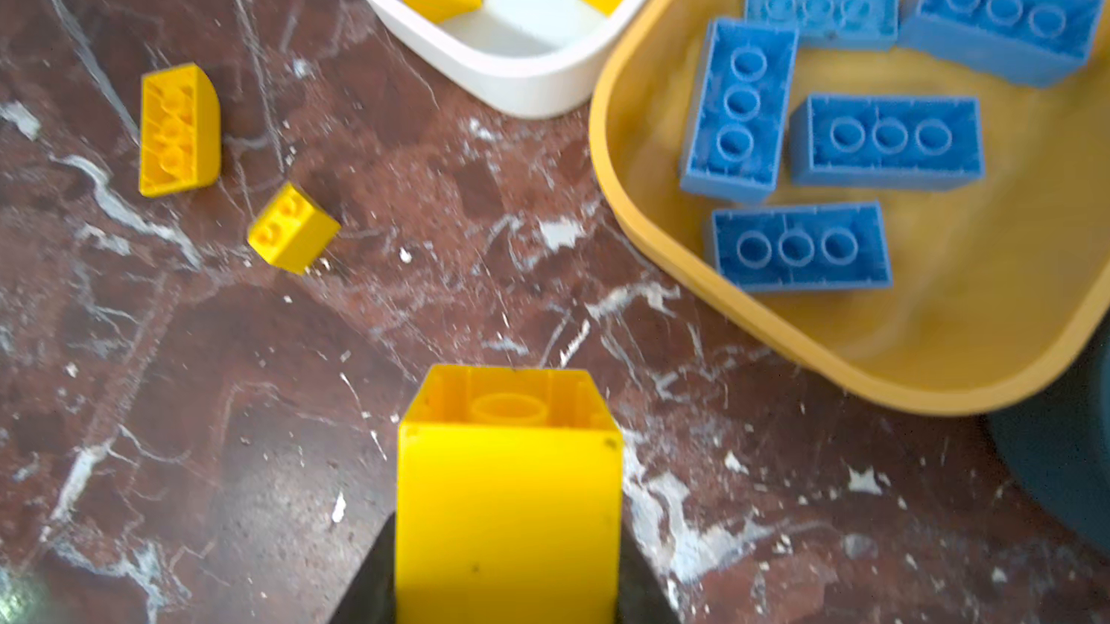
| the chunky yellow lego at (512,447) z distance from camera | 7 cm |
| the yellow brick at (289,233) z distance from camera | 23 cm |
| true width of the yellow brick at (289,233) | 3 cm |
